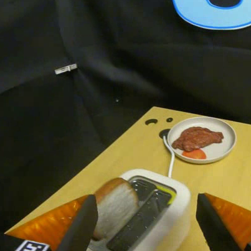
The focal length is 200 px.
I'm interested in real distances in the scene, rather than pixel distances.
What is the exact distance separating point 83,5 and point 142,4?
0.265m

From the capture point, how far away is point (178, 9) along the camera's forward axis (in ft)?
1.754

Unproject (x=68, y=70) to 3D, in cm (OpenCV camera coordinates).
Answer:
(-24.6, -26.4, 81.0)

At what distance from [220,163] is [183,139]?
0.141m

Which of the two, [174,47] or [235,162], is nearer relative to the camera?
[235,162]

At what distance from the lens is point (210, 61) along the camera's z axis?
587 mm

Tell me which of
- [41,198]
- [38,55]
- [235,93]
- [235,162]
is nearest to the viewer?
[235,162]

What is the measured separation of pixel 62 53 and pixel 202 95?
588 millimetres

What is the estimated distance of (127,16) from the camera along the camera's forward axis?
2.152 ft

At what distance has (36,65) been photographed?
0.711m

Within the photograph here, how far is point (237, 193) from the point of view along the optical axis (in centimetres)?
38.2

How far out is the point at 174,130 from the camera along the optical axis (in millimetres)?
614

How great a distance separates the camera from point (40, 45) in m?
0.695

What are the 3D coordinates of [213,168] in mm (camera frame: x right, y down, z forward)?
(216, 127, 466)

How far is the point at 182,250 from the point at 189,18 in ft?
2.301

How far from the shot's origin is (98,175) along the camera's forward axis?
1.746 feet

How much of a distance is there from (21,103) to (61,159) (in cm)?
34.3

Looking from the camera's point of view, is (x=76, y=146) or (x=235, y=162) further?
(x=76, y=146)

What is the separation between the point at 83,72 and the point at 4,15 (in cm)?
45.2

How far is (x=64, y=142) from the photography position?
2.902 ft

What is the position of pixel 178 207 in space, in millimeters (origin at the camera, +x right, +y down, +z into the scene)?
(67, 124, 243)

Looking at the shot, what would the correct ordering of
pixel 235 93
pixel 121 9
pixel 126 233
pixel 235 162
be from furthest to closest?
pixel 121 9, pixel 235 93, pixel 235 162, pixel 126 233

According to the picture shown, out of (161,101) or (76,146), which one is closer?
(161,101)
